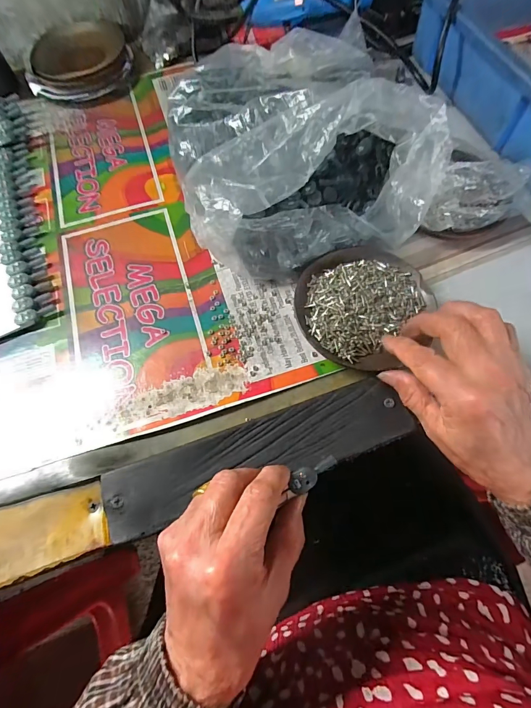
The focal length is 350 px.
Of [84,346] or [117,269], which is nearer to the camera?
[84,346]

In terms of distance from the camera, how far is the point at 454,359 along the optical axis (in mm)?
235

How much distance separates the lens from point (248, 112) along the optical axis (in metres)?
0.351

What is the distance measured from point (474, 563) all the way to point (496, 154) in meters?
0.420

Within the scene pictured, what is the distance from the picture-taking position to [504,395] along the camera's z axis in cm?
21.6

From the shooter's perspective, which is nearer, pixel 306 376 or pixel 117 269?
pixel 306 376

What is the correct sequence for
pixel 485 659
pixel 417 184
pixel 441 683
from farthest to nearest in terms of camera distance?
pixel 417 184, pixel 485 659, pixel 441 683

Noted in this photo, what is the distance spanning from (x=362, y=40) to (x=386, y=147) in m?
0.163

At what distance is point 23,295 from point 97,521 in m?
0.208

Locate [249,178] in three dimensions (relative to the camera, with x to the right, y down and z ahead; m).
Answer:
(-0.016, -0.166, 0.334)

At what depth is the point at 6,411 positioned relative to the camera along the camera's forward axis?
11.03 inches

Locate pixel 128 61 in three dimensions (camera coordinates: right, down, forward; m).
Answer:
(-0.172, -0.365, 0.438)

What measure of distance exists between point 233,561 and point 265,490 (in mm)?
39

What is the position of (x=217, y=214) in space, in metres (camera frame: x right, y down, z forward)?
(-0.040, -0.116, 0.293)

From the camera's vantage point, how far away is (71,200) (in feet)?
1.217

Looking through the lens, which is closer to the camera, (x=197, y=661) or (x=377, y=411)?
(x=197, y=661)

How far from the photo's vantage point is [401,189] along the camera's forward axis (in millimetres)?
319

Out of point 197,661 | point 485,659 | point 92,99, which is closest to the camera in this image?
point 197,661

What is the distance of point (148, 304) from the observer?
0.319m

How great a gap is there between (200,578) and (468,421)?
178 millimetres

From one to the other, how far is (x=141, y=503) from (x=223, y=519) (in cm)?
8.6

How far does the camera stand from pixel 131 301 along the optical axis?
320 millimetres

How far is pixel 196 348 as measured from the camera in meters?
0.299
